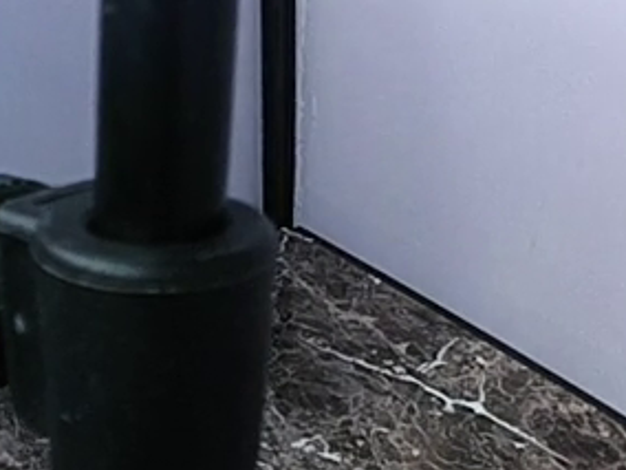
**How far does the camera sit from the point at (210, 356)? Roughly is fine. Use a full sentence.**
The point at (210, 356) has a depth from the camera of 55 millimetres.

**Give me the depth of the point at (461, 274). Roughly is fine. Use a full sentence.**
The depth at the point at (461, 274) is 793 millimetres.

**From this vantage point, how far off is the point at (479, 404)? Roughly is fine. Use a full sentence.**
From the viewpoint of this photo, the point at (479, 404) is 674 millimetres away.

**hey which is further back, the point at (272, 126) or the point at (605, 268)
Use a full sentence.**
In terms of distance to the camera, between the point at (272, 126) and the point at (605, 268) the larger belongs to the point at (272, 126).

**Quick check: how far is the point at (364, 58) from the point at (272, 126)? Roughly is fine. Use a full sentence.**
The segment joining the point at (364, 58) and the point at (272, 126) has a length of 166 millimetres.

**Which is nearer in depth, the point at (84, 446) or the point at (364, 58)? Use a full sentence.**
The nearer to the camera, of the point at (84, 446) and the point at (364, 58), is the point at (84, 446).

